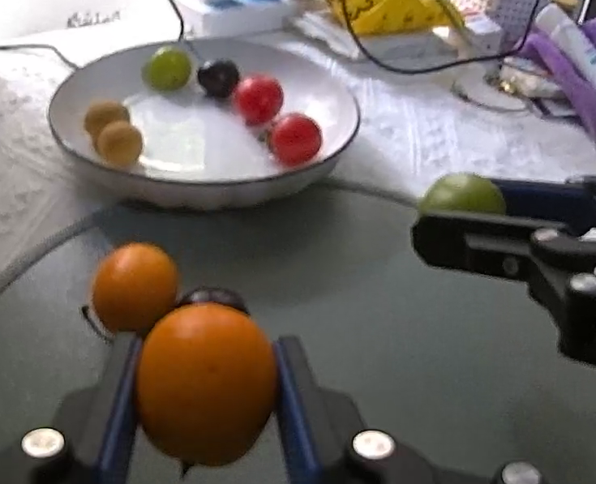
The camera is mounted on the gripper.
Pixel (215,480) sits 0.150 m from the camera.
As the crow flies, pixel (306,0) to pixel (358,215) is 0.273 m.
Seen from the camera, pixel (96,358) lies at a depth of 0.173 m.
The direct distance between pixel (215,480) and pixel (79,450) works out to 0.089 m.
